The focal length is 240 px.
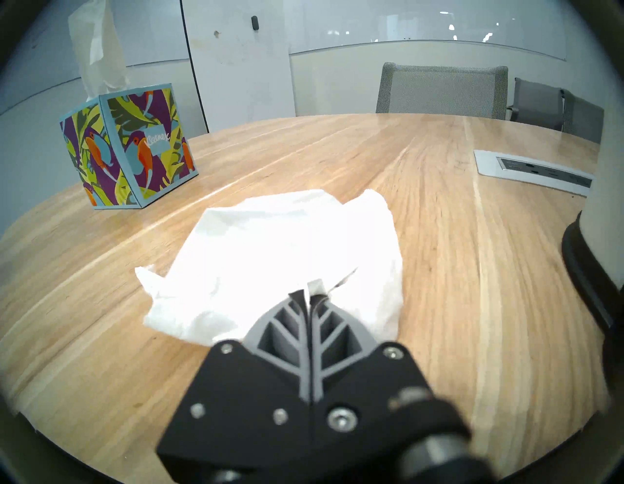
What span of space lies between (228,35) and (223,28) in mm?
76

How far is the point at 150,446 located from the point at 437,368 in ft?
0.374

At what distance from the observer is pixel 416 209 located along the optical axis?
19.4 cm

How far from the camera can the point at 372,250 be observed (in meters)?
0.138

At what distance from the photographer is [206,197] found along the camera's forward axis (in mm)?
265

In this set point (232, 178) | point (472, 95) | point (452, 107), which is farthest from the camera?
point (452, 107)

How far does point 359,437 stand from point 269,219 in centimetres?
15.0

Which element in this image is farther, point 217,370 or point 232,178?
point 232,178

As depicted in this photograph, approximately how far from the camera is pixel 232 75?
1.866 meters

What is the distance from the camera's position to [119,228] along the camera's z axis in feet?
0.728

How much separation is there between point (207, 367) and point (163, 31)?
2.414 m

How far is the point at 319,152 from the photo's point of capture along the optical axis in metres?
0.380

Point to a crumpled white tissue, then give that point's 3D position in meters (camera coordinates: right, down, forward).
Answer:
[284, 256], at (-0.016, 0.013, 0.149)

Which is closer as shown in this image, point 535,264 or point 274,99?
point 535,264

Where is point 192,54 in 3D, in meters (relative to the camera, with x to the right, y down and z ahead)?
(-0.858, -1.331, 1.520)

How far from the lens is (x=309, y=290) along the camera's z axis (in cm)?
11.7

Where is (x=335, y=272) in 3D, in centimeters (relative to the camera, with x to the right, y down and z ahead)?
(1.5, 2.1, 13.1)

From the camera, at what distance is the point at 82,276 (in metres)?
0.158
